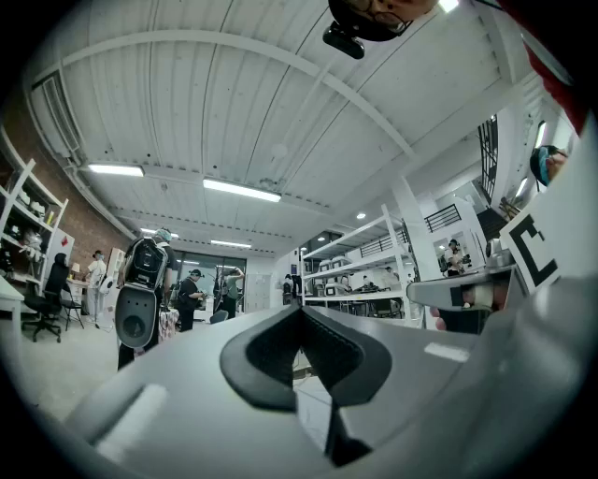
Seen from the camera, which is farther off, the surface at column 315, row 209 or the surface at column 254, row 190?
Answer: the surface at column 315, row 209
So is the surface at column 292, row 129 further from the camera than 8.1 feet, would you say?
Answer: no
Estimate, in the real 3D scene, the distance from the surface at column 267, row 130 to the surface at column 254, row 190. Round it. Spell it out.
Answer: three feet
